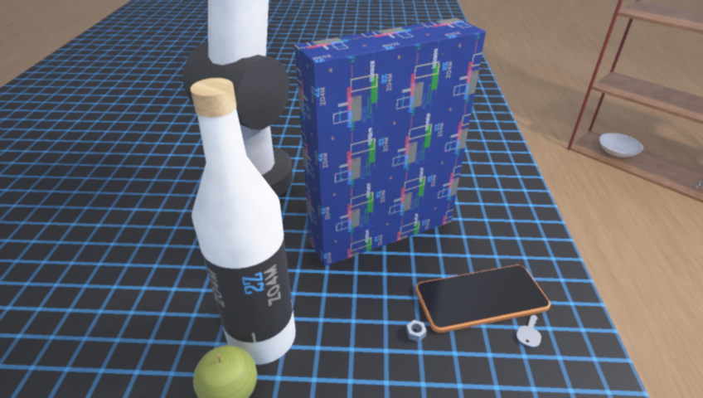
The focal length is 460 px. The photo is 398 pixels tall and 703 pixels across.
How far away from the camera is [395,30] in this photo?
1.639 ft

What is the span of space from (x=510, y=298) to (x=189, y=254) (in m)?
0.42

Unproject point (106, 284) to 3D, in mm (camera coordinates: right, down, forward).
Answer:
(-309, 108, 577)

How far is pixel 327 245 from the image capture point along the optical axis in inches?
22.87

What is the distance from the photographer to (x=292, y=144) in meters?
0.84

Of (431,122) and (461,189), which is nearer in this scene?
(431,122)

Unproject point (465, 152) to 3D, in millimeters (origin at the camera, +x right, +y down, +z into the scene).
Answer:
(204, -84, 820)

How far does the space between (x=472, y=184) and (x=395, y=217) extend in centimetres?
19.8

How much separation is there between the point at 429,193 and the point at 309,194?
0.16 meters

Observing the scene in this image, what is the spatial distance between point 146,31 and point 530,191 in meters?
1.16

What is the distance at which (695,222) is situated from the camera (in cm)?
174.3

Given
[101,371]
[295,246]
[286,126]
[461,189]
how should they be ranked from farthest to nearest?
[286,126], [461,189], [295,246], [101,371]

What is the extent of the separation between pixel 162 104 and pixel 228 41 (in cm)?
45.1

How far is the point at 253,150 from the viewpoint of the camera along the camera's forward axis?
0.67 meters

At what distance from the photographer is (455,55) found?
1.636ft

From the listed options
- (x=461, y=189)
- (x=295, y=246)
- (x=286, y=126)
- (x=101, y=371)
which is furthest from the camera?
(x=286, y=126)

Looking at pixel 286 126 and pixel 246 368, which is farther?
pixel 286 126

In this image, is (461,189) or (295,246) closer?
(295,246)

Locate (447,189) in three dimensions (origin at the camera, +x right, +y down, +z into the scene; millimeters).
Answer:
(131, -13, 623)

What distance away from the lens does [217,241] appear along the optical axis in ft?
1.24

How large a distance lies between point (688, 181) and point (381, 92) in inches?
79.12

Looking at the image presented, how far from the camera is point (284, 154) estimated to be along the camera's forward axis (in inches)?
29.46

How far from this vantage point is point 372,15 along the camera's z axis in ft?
4.73
